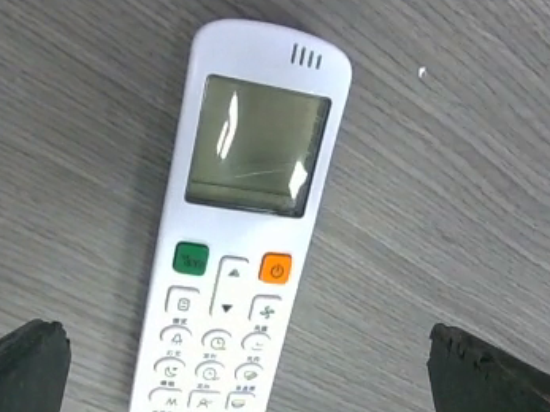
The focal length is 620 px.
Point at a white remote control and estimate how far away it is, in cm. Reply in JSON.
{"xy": [265, 95], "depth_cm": 16.8}
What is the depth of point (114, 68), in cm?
17.4
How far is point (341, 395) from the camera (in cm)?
24.4
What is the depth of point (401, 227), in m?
0.220
